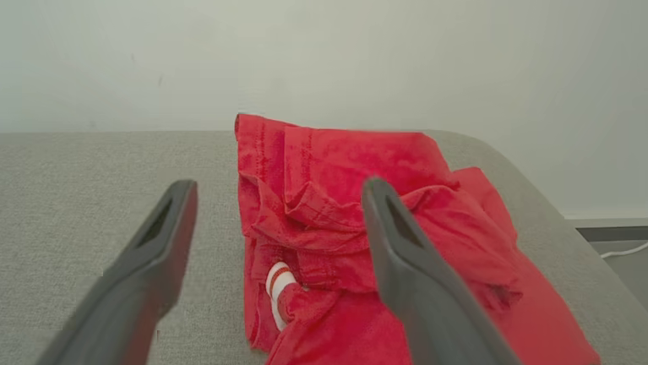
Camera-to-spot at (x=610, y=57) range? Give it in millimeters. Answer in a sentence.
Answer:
The distance between the lens and the spot at (x=610, y=57) is 661 millimeters.
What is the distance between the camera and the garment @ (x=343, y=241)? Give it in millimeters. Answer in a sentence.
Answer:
The distance from the camera to the garment @ (x=343, y=241) is 232 millimeters.
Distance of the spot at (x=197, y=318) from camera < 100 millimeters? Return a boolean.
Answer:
false
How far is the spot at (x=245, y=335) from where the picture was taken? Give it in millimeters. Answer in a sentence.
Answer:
From the viewpoint of this photo, the spot at (x=245, y=335) is 255 millimeters away.
